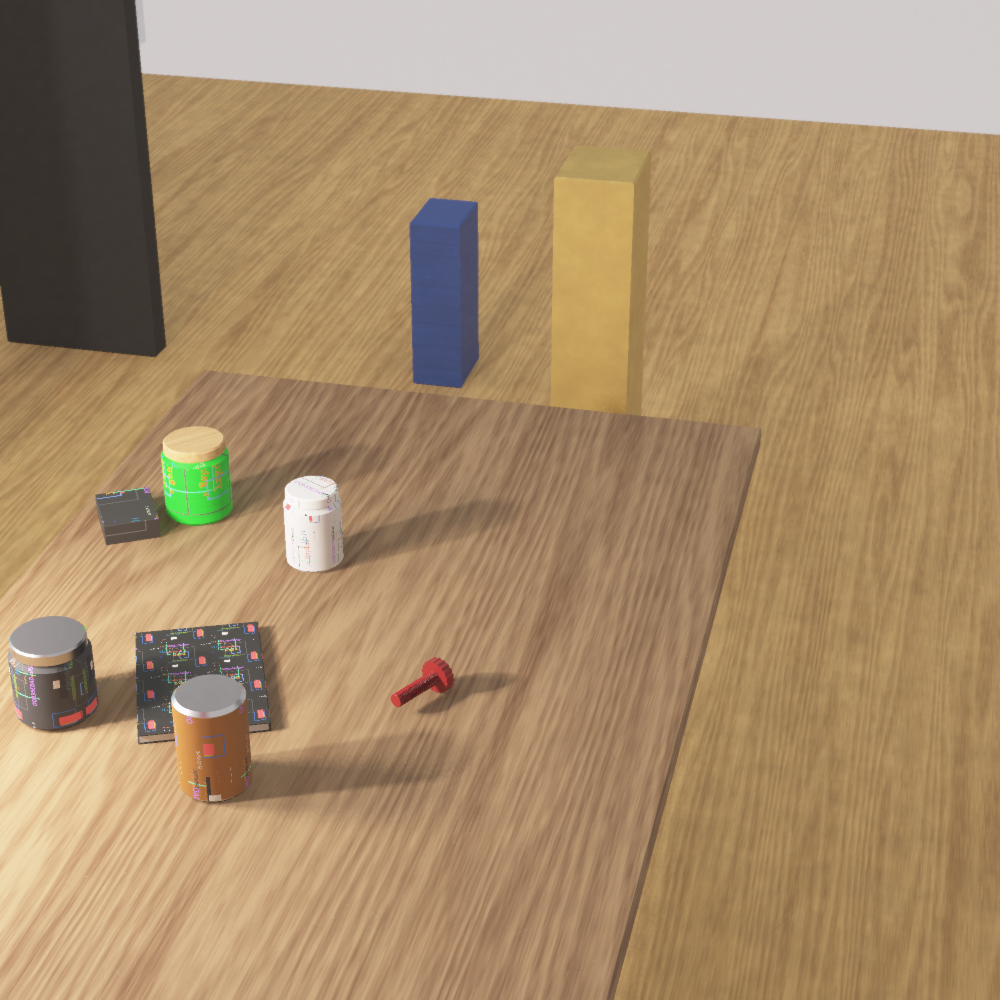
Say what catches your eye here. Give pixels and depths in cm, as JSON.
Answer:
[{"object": "jar", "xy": [313, 524], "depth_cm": 228.5}, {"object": "book", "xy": [191, 659], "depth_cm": 213.8}]

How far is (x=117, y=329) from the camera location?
4668mm

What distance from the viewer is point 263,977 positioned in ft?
5.604

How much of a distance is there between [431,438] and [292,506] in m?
0.395

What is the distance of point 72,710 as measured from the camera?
202.7 cm

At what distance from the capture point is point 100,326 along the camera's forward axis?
15.340ft

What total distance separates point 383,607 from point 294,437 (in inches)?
18.37

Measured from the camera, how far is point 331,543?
2.308 metres

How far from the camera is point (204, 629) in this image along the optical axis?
2192mm

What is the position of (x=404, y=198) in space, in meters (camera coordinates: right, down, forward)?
(-0.283, -0.893, 5.684)

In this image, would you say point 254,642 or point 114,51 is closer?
point 254,642

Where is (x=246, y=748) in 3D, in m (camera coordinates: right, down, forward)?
(-0.254, 0.249, 1.924)

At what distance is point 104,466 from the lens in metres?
4.180

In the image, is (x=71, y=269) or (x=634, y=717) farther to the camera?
(x=71, y=269)

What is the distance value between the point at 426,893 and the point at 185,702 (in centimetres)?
30.7

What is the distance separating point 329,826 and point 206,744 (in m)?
0.146

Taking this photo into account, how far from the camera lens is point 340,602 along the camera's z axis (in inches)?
89.17

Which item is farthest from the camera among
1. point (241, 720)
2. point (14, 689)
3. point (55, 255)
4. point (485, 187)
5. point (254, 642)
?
point (485, 187)
